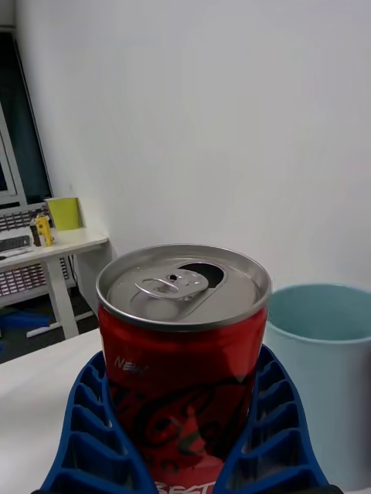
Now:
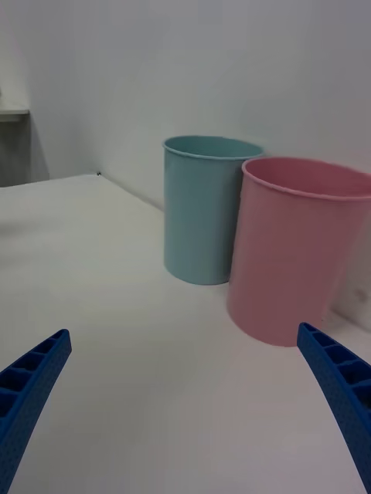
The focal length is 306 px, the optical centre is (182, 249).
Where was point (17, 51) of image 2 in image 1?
[98, 193]
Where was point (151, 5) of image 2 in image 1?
[219, 155]
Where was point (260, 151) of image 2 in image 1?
out of view
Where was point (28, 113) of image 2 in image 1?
[107, 240]
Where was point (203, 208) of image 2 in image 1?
[329, 396]
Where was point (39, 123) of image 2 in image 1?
[118, 249]
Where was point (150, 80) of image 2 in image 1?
[225, 218]
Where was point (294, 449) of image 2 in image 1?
out of view
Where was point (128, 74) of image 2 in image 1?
[201, 212]
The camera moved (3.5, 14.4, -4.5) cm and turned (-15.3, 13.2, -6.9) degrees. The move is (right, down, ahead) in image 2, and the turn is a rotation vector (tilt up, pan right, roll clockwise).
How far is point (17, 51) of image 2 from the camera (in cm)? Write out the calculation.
In image 1: (98, 193)
Lens distortion: too large to triangulate
Estimated depth ≈ 137.6 cm
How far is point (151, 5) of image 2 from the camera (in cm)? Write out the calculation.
In image 1: (219, 155)
Lens distortion: too large to triangulate
Estimated depth ≈ 62.7 cm
